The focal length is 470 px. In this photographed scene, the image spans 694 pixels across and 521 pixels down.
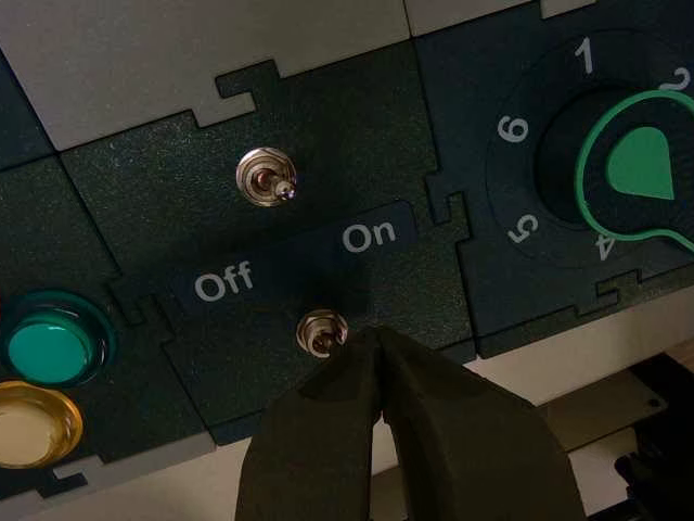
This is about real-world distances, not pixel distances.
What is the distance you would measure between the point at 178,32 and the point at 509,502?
12.4 centimetres

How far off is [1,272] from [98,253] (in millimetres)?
27

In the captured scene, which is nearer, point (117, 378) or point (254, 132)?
point (254, 132)

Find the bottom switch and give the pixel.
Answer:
[322,332]

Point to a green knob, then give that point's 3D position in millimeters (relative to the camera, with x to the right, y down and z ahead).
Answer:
(648, 167), at (83, -26, 128)

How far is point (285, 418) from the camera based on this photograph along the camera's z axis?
8.2 centimetres

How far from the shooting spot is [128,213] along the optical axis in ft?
0.432

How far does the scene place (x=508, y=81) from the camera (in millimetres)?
135

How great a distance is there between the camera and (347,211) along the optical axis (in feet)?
0.464

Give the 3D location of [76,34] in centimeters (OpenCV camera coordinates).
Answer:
(-6.6, -5.6, 11.5)

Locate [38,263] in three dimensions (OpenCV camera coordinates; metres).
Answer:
(-0.088, 0.001, 0.133)

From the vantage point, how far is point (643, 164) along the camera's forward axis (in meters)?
0.127

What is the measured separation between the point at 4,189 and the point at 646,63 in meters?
0.185

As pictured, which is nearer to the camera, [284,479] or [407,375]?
[284,479]

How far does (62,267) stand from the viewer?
5.28 inches

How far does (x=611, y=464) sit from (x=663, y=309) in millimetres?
194

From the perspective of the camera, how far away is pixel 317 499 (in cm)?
6.8

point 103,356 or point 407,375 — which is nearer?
point 407,375

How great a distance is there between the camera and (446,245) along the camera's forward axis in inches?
5.93
